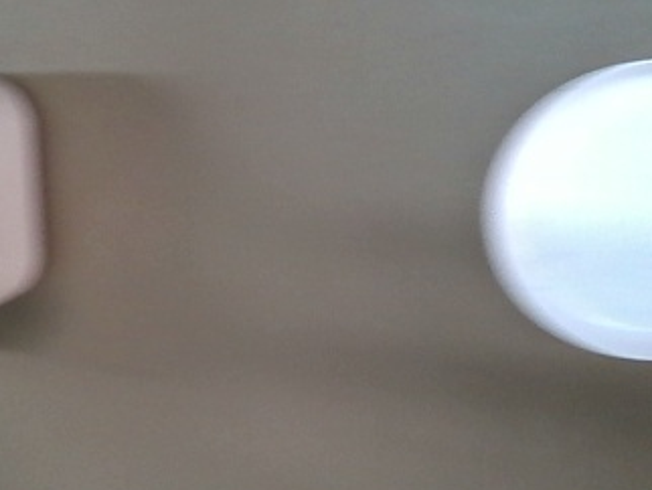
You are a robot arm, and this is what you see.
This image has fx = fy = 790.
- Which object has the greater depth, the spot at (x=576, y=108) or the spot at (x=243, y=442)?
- The spot at (x=243, y=442).
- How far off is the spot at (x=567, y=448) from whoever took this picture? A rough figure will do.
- 563 mm.
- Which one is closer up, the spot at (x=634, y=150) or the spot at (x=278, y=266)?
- The spot at (x=634, y=150).
